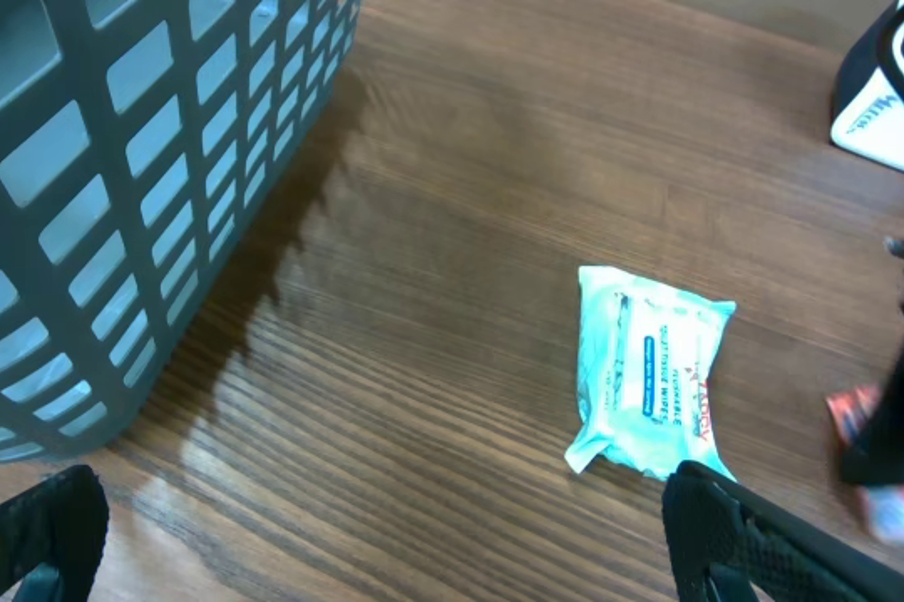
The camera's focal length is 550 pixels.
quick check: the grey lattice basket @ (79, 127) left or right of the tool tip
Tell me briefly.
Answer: From what I can see, left.
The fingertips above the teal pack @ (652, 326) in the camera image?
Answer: No.
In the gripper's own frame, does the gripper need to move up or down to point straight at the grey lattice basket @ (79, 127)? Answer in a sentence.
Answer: Move up.
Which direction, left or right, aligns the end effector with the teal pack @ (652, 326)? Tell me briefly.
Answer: From what I can see, right.
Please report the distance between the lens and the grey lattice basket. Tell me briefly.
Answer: Somewhere near 0.126m.
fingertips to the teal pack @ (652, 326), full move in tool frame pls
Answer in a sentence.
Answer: Move the gripper 0.136m to the right, 0.062m down and 0.174m forward.
